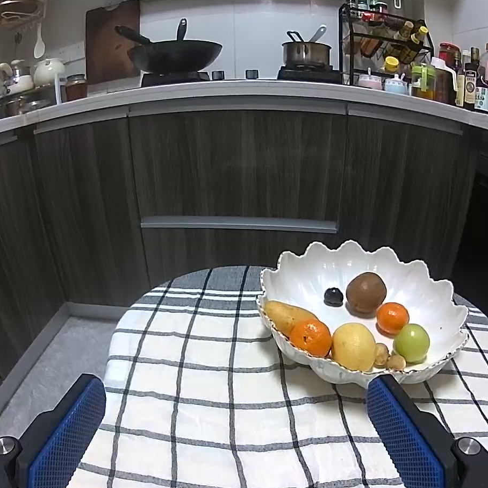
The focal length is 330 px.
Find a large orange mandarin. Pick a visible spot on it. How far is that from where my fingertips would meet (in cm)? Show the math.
Where the fingertips would meet: at (235, 371), depth: about 13.1 cm
Large orange mandarin: at (309, 335), depth: about 35.2 cm
Forward = object depth - fingertip depth = 35.2 - 13.1 = 22.1 cm
Right of the fingertips: about 8.1 cm
Down from the fingertips: about 2.0 cm
Straight-line distance = sqrt(forward^2 + right^2 + down^2) = sqrt(22.1^2 + 8.1^2 + 2.0^2) = 23.6 cm
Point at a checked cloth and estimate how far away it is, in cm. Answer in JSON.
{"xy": [235, 483], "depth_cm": 26.3}
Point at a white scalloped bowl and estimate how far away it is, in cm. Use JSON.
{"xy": [300, 279], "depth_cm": 49.6}
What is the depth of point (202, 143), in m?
0.837
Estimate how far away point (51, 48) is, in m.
1.098
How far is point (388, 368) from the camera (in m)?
0.355
